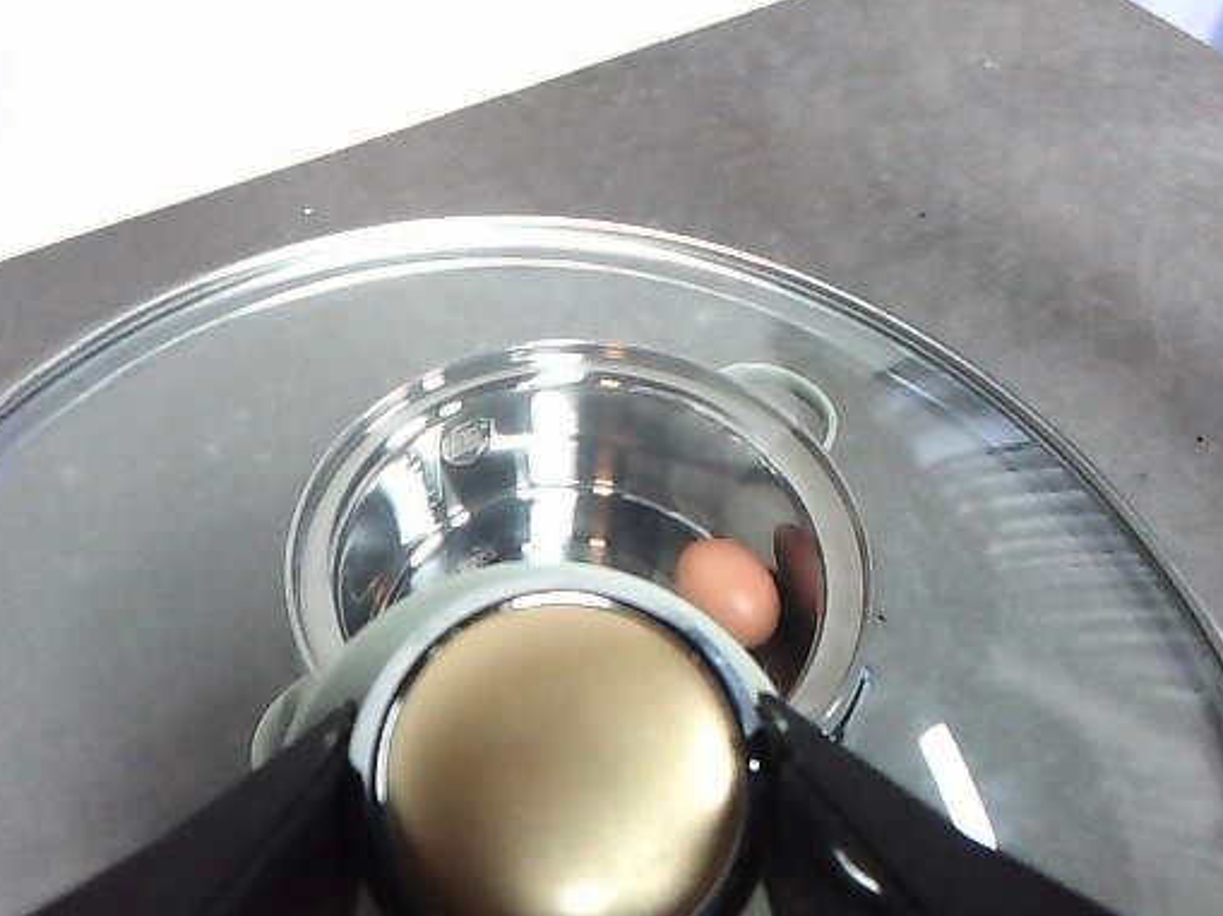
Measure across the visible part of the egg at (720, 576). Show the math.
Real size ≈ 5.6 cm
Edge pixels: (685, 548), (777, 621)
Apparent size = √((777 − 685)² + (621 − 548)²) = 117 px
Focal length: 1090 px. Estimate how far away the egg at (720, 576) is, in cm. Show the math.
Distance from the camera = focal length × real size ÷ apparent size = 1090 × 5.6 ÷ 117 = 52.2 cm
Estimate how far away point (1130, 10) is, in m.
0.984
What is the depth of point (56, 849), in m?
0.504
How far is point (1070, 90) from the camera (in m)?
0.898
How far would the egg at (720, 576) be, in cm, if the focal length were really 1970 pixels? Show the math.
Distance from the camera = focal length × real size ÷ apparent size = 1970 × 5.6 ÷ 117 = 94.3 cm
